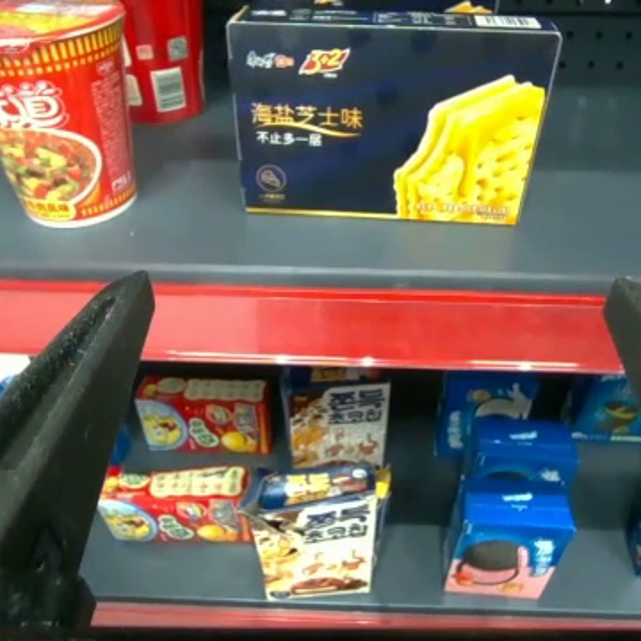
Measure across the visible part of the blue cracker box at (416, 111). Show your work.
Real span: about 15.5 cm
Opposite edges: (235, 103), (540, 118)
Apparent span = sqrt((540 - 235)^2 + (118 - 103)^2) = 305 px
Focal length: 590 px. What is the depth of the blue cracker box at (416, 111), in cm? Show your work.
Distance = focal length * real span / apparent span = 590 * 15.5 / 305 = 30.0 cm
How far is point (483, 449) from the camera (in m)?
0.568
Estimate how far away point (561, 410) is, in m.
0.731
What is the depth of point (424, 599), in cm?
58.7
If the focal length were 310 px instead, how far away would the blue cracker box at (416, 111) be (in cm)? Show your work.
Distance = focal length * real span / apparent span = 310 * 15.5 / 305 = 15.8 cm
